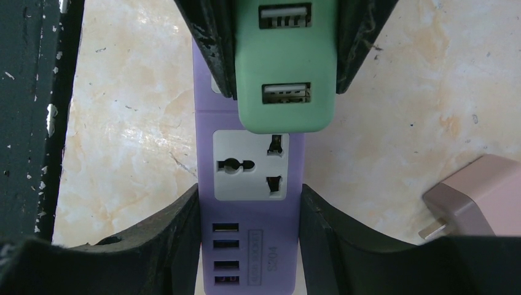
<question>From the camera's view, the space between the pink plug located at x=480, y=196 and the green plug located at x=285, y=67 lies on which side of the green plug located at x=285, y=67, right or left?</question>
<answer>right</answer>
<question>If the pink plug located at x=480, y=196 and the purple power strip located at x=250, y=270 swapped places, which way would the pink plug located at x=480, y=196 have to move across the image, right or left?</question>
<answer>left</answer>
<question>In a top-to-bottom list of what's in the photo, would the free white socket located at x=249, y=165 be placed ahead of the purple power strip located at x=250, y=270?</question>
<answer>yes</answer>
